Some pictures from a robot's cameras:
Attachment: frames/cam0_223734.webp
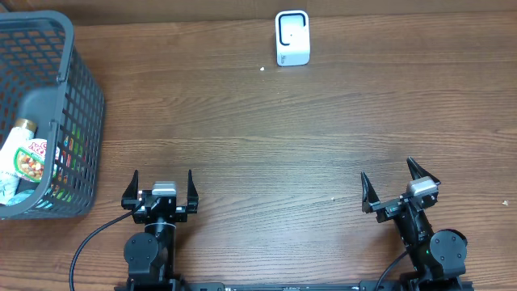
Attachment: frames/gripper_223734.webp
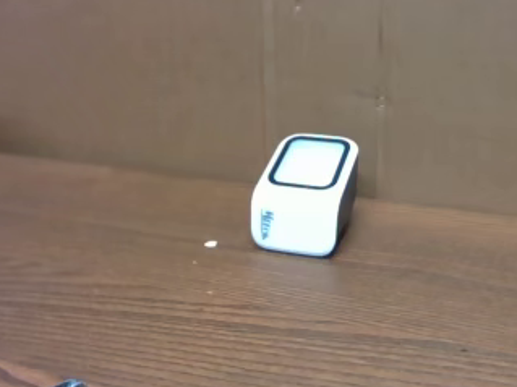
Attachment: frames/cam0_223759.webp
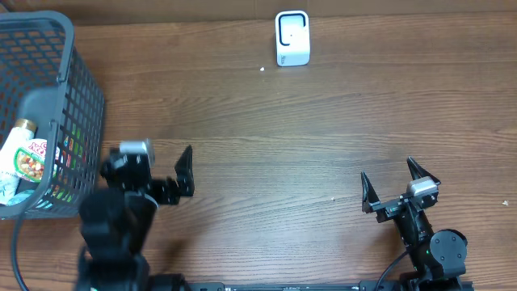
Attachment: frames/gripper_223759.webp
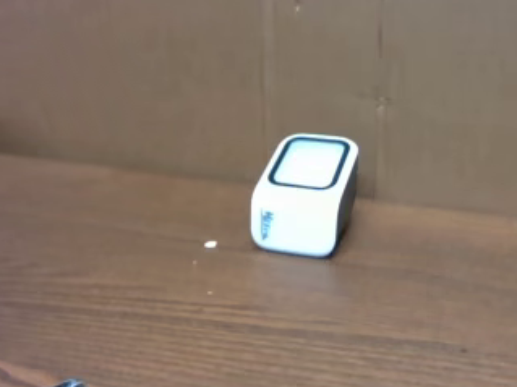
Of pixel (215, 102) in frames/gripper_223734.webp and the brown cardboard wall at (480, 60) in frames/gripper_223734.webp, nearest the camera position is the brown cardboard wall at (480, 60) in frames/gripper_223734.webp.
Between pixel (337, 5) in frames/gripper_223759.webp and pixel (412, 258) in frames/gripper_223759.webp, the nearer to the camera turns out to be pixel (412, 258) in frames/gripper_223759.webp.
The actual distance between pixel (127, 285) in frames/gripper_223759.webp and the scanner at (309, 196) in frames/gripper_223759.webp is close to 18.4 cm.
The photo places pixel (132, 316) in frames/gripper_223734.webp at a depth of 44.8 cm.
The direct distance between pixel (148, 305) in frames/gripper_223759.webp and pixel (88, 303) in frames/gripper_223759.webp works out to 5.2 cm.
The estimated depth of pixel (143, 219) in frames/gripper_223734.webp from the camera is 62.8 cm.
